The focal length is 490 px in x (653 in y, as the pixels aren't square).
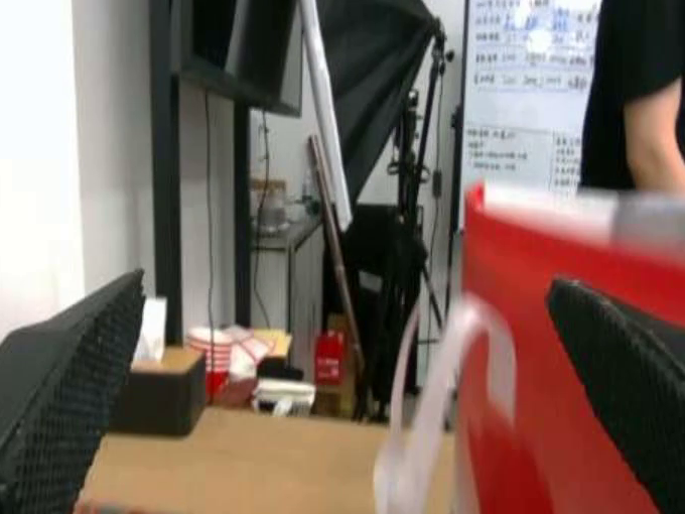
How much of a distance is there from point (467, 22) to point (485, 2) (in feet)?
0.35

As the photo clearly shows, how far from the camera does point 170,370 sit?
67.9cm

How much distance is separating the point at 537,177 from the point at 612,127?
1.41 meters

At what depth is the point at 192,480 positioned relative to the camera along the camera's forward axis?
1.915 feet

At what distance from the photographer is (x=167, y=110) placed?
88.5 cm

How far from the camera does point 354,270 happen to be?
270.5cm

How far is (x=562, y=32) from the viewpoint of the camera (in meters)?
2.39

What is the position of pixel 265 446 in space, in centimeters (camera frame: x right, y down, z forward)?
(-10.6, 19.6, 66.5)

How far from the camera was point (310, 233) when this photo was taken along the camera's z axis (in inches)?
89.33

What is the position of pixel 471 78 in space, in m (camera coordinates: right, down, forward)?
(0.627, -0.655, 2.460)

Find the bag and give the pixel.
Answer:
(540, 385)

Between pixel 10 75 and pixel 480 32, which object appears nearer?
pixel 10 75

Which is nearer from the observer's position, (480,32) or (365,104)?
(365,104)

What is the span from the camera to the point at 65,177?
774 mm

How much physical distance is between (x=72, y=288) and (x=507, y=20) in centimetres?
223.8

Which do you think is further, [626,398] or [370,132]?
[370,132]

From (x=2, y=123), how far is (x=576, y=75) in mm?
2357

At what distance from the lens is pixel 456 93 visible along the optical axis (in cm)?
258.3
